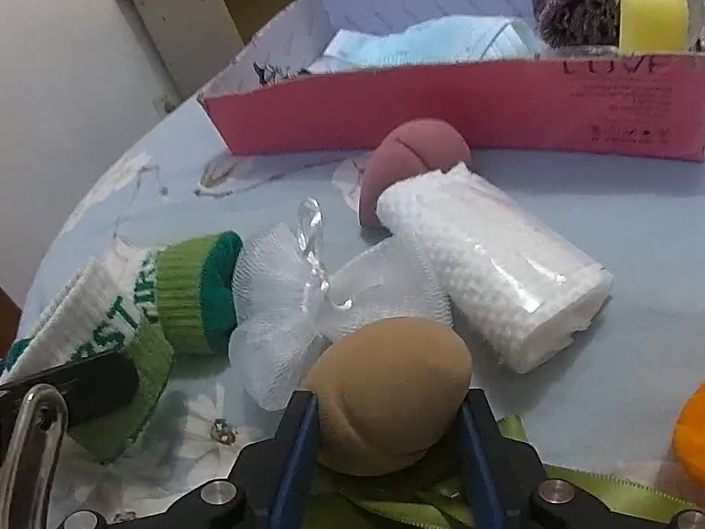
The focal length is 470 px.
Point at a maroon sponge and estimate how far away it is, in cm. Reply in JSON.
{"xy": [414, 163], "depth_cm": 17.7}
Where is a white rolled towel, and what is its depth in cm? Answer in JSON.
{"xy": [506, 267], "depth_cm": 13.5}
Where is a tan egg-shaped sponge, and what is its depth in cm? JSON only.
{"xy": [387, 408], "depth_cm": 10.8}
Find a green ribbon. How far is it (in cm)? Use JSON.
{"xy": [391, 504], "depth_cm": 10.9}
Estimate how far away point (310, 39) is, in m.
0.341
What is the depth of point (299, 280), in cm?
14.6
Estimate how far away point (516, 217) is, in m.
0.154
